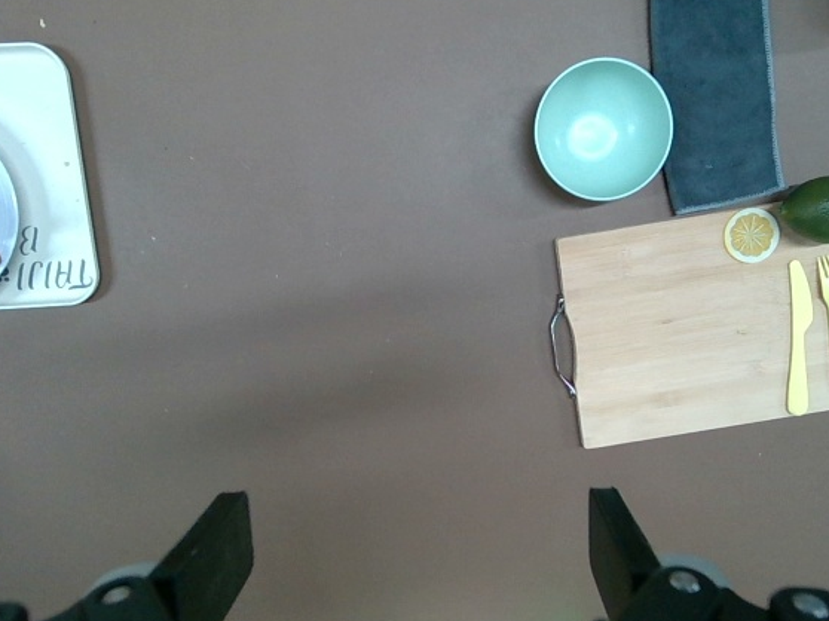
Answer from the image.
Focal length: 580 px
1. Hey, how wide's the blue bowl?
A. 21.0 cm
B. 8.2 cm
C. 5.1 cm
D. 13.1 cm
D
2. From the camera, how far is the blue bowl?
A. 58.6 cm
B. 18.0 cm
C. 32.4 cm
A
